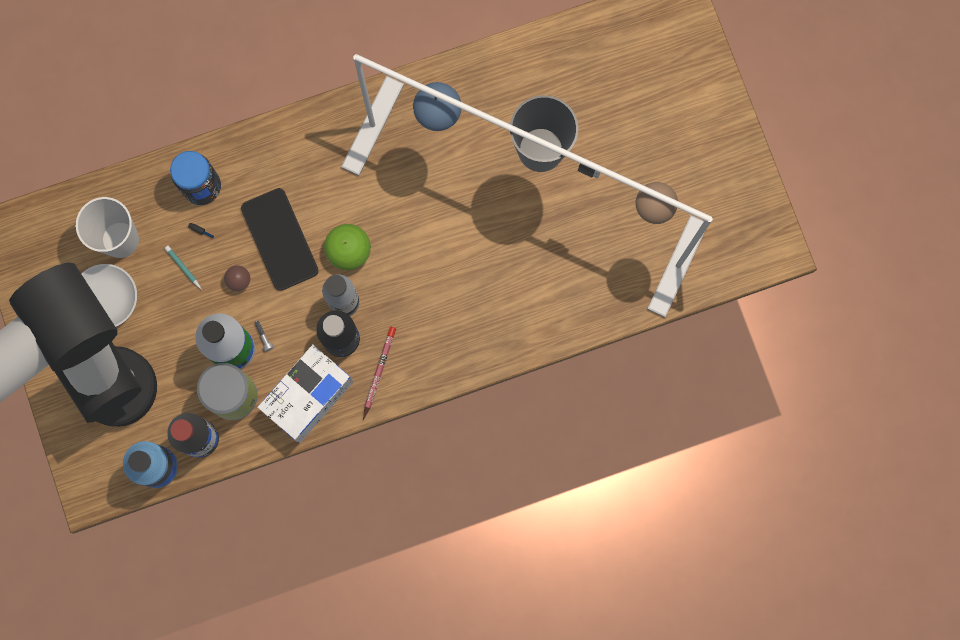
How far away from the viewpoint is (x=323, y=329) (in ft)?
7.79

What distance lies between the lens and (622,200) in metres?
2.52

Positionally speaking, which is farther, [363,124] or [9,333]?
[363,124]

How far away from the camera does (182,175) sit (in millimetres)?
2415

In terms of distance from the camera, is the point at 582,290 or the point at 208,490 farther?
the point at 208,490

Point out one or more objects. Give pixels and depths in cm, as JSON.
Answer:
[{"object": "bottle", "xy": [340, 294], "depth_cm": 235.1}, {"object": "can", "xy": [227, 391], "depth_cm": 236.9}]

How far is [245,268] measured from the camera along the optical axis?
2.48 metres

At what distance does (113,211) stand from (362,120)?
1.324 ft

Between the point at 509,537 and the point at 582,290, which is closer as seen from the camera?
the point at 582,290

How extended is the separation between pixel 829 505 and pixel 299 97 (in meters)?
1.40

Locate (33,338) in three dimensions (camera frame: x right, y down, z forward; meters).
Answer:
(-0.530, 0.022, 1.951)

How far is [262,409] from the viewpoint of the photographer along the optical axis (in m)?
2.40

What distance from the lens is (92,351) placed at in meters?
2.00

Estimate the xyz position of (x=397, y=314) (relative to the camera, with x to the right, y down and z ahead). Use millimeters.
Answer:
(-125, -8, 2497)

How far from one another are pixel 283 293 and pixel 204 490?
0.99m

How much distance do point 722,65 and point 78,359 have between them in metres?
1.12

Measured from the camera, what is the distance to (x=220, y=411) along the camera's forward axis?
2365mm

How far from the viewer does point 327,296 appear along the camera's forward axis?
237.9 centimetres
